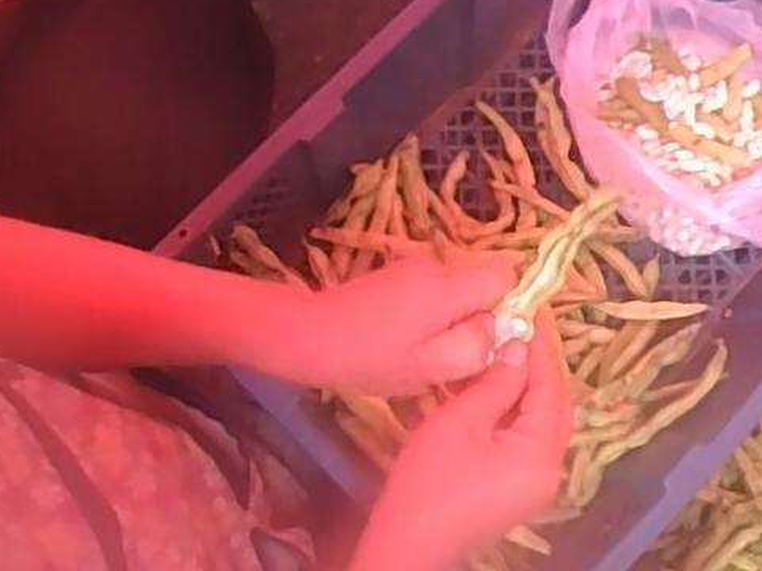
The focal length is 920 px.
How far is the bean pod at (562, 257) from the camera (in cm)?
44.0
